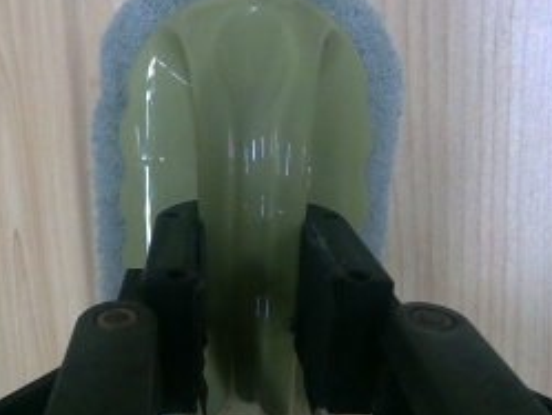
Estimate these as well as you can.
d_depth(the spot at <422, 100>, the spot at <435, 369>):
12.5 cm
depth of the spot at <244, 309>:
9.5 cm
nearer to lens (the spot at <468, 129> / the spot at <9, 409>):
The spot at <9, 409>
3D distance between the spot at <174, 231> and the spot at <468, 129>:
13.5 cm
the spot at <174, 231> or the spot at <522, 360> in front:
The spot at <174, 231>
